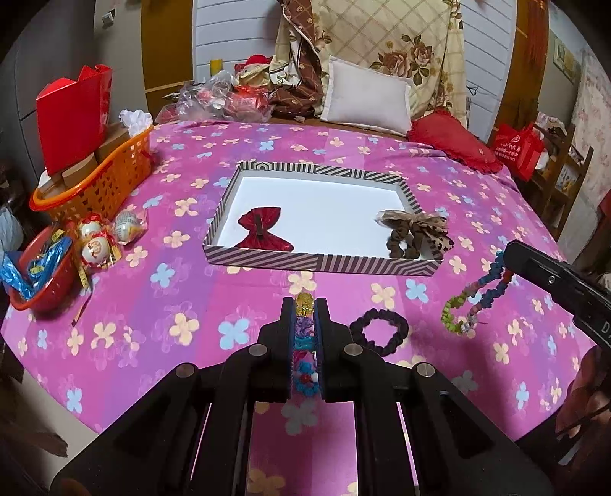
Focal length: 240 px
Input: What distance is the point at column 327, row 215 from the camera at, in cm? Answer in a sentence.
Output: The point at column 327, row 215 appears at a camera distance of 39 cm.
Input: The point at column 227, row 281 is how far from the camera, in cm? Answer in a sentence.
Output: The camera is separated from the point at column 227, row 281 by 29 cm.
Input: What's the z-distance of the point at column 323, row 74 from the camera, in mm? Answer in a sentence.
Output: The distance between the lens and the point at column 323, row 74 is 848 mm.
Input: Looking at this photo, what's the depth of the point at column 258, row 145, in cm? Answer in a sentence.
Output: From the viewpoint of this photo, the point at column 258, row 145 is 55 cm away.
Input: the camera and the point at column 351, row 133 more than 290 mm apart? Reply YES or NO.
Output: YES.
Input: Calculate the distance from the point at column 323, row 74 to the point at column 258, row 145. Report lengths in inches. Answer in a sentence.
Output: The point at column 323, row 74 and the point at column 258, row 145 sit about 25 in from each other.
